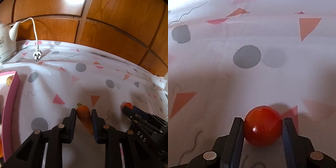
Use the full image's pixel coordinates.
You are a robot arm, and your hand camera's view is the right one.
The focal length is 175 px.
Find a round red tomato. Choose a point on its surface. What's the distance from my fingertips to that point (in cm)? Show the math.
Where the fingertips would meet: pixel (263, 124), depth ≈ 12.9 cm
Round red tomato: pixel (262, 130), depth ≈ 11.0 cm
Forward = object depth − fingertip depth = 11.0 − 12.9 = -1.9 cm
Right of the fingertips ≈ -0.1 cm
Down from the fingertips ≈ -0.1 cm
Straight-line distance = √(forward² + right² + down²) = √((-1.9)² + (-0.1)² + (-0.1)²) = 1.9 cm
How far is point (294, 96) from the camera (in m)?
0.154
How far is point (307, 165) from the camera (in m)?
0.073
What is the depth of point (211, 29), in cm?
20.1
